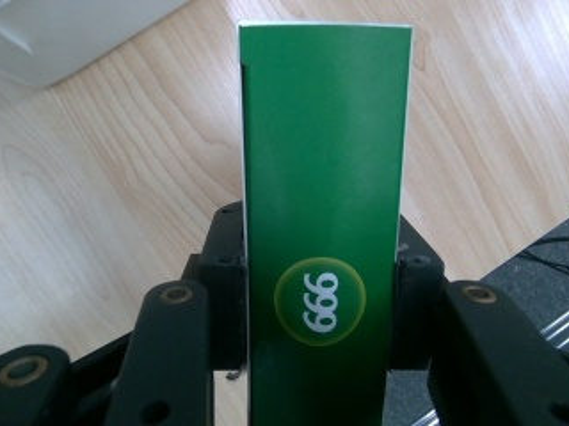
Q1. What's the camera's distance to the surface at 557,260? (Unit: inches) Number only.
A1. 42

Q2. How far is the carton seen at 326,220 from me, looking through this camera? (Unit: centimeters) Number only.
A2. 8

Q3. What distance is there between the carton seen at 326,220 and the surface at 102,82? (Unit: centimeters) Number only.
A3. 25

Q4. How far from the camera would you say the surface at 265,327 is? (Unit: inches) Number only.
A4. 3

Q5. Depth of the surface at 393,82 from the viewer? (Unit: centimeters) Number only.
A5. 7

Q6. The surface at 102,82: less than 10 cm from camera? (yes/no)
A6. no

